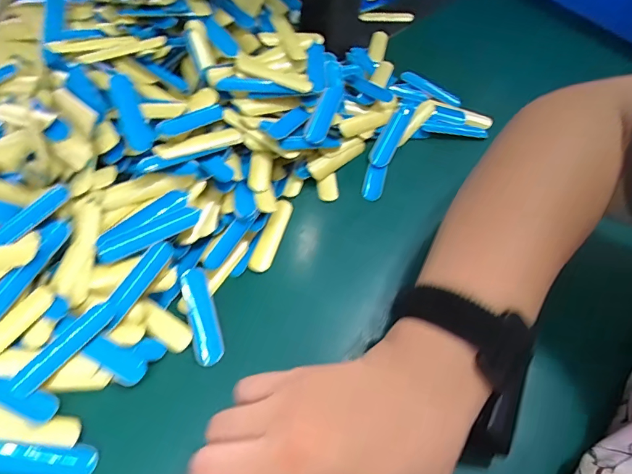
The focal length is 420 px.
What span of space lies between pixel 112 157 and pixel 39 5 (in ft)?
0.549

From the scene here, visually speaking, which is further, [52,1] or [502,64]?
[502,64]

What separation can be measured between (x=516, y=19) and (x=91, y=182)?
67.0cm

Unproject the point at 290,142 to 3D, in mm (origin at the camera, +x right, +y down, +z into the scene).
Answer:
(-19, -71, 312)

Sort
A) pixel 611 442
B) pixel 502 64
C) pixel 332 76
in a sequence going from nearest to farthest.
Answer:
1. pixel 611 442
2. pixel 332 76
3. pixel 502 64

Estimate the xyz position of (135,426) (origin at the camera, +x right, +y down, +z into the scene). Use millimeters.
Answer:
(-101, 106, 236)

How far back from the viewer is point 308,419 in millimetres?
178

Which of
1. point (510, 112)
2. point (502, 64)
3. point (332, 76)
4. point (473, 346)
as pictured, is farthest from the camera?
point (510, 112)

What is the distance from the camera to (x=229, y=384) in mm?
252

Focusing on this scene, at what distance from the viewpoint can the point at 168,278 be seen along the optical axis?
0.258m

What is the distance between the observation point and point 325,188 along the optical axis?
12.98 inches

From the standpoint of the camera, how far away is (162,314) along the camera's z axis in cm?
25.9

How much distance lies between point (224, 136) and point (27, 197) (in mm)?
131

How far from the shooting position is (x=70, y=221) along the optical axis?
0.847 ft

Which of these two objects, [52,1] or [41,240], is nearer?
[41,240]

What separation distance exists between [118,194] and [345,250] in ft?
0.561

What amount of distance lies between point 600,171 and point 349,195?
0.574 feet

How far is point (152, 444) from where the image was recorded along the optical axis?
23.3cm

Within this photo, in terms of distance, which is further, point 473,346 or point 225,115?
point 225,115

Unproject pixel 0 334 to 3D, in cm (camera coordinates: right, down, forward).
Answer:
(-17.7, 5.5, 23.6)

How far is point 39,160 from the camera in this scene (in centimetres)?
27.2

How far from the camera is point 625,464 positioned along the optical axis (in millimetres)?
210

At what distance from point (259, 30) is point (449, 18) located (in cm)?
34.9
